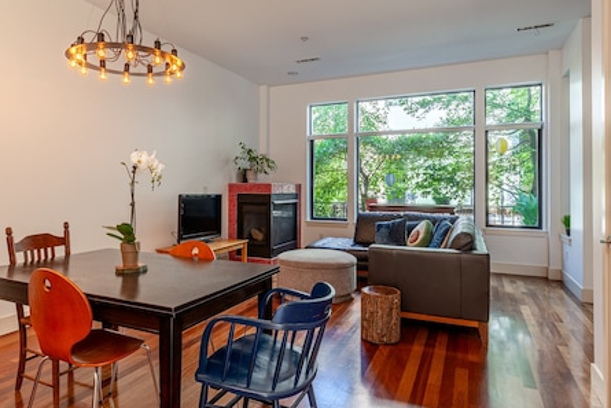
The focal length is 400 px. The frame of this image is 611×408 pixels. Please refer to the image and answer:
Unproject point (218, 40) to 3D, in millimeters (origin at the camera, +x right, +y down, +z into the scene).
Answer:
(-1087, -2045, 4817)

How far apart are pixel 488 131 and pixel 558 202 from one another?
4.32 ft

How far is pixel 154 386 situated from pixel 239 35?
150 inches

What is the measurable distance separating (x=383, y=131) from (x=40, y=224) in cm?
499

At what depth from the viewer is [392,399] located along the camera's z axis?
98.4 inches

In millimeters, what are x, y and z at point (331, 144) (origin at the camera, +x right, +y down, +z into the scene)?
(434, -1045, 6986)

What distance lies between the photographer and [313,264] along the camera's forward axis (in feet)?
14.1

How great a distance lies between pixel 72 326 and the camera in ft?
5.54

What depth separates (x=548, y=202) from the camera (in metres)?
5.78

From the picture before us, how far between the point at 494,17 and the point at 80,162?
14.8 feet

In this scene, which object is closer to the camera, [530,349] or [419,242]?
[530,349]

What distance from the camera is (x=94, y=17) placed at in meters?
3.74

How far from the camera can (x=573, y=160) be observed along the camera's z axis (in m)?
4.94

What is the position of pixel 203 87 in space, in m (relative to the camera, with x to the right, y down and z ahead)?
(-1.46, -1.68, 5.55)

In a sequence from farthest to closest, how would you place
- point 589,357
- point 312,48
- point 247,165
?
1. point 247,165
2. point 312,48
3. point 589,357

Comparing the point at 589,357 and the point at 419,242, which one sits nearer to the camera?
the point at 589,357

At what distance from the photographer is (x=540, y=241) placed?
231 inches

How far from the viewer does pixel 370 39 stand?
190 inches

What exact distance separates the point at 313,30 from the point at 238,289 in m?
3.52

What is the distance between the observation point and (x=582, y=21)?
14.5ft

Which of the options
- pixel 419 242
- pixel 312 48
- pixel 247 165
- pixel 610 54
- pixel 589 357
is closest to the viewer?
pixel 610 54

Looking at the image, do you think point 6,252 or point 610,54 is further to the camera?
point 6,252

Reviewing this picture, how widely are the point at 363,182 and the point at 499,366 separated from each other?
4.07 meters
